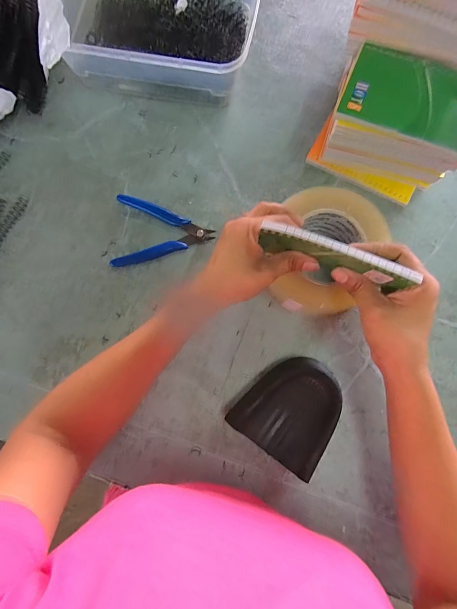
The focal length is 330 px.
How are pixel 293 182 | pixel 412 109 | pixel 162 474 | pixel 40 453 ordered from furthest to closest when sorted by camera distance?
pixel 293 182 > pixel 162 474 > pixel 412 109 > pixel 40 453

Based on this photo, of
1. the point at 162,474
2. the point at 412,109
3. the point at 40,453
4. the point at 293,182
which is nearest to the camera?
the point at 40,453

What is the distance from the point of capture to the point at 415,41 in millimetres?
314

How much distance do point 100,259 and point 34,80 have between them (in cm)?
25.1

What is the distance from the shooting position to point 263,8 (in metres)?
0.45

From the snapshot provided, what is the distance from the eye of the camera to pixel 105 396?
296mm

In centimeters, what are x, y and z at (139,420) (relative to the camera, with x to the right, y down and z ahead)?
(-10.0, 13.0, 36.1)

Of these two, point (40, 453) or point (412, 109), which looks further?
point (412, 109)

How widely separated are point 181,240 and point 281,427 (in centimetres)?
23.8

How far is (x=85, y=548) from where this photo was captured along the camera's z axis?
195mm

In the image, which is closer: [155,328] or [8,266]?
[155,328]

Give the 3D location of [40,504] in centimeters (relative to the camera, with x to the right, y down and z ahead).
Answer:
(-14.1, 15.0, 24.1)

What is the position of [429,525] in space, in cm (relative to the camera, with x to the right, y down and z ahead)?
(16.5, 18.2, 27.2)

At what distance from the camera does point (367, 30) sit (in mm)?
319

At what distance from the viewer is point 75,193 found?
398 millimetres

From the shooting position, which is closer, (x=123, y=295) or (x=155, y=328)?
(x=155, y=328)

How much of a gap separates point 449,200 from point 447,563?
0.37 metres

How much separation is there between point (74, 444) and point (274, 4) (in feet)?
1.99

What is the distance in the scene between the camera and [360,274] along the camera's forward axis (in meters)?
0.29

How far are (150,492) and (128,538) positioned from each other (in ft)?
0.16

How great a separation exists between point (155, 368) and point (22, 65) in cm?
41.5

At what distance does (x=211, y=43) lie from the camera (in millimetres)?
400

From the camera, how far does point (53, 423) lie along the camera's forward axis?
0.943ft
